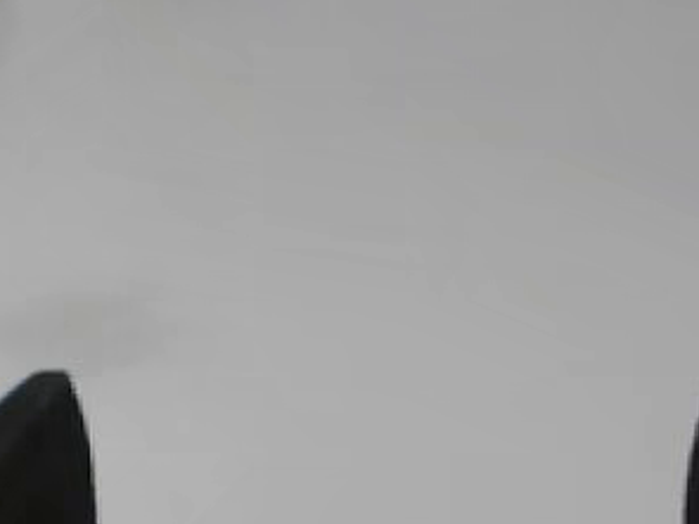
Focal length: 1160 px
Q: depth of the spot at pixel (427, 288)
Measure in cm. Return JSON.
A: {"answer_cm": 37.1}
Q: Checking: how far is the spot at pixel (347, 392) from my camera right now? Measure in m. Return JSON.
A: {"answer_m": 0.353}
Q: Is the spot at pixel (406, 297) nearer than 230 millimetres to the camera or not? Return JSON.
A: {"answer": false}
